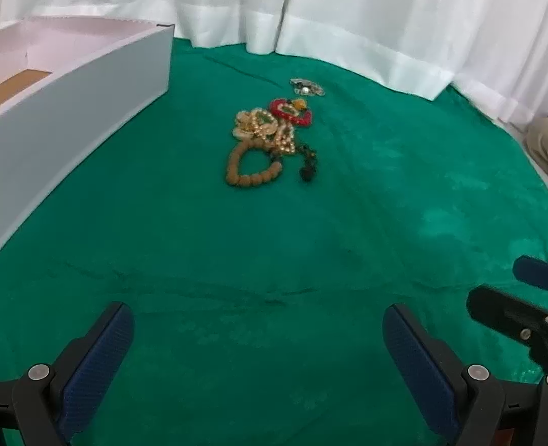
1. Camera distance of the green cloth at (311, 263)? Roughly is fine.
25 centimeters
2. 30 centimeters — is the long white box at (5, 167) closer than that to the camera?
yes
3. Give the depth of the point at (379, 443) relative to the camera. Roughly is fine.
16 centimeters
